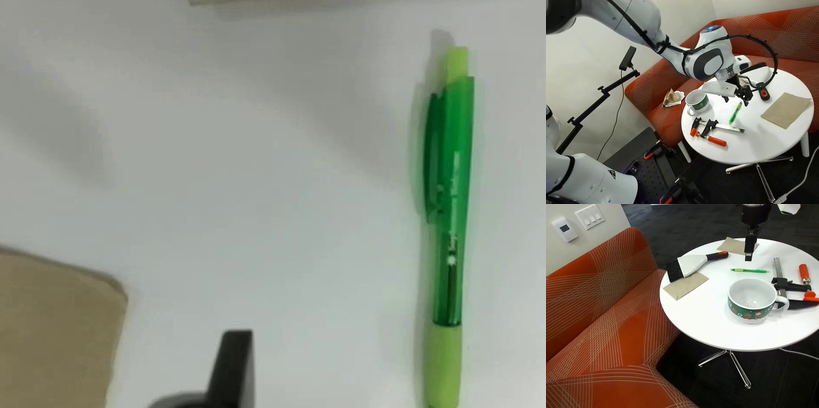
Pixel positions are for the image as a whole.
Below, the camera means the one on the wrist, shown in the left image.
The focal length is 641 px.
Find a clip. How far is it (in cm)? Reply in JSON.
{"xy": [432, 157], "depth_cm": 20.3}
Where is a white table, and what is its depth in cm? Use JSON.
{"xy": [281, 183], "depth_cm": 20.9}
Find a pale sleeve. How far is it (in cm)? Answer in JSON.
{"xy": [445, 367], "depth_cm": 22.6}
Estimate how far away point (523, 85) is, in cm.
20.1
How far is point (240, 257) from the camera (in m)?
0.217
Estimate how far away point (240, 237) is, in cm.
21.5
